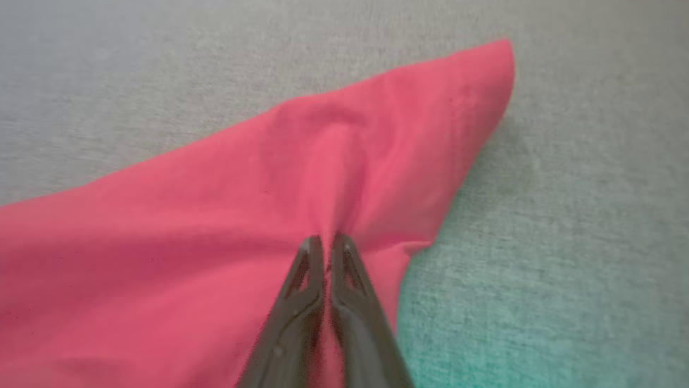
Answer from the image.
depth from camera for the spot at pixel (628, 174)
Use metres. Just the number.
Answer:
0.119
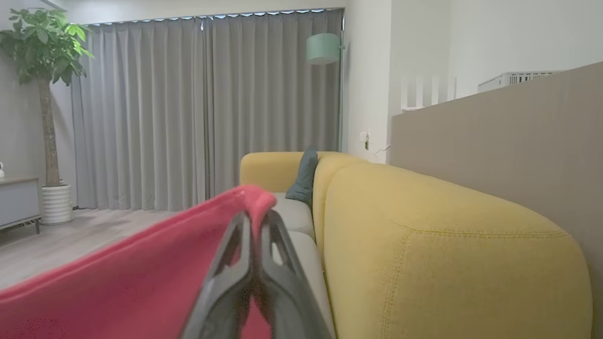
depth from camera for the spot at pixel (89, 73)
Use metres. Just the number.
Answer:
3.737
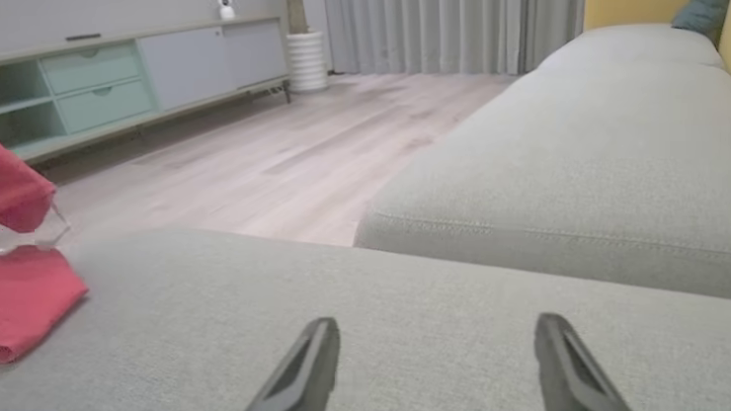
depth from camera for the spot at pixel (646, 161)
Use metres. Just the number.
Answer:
0.592
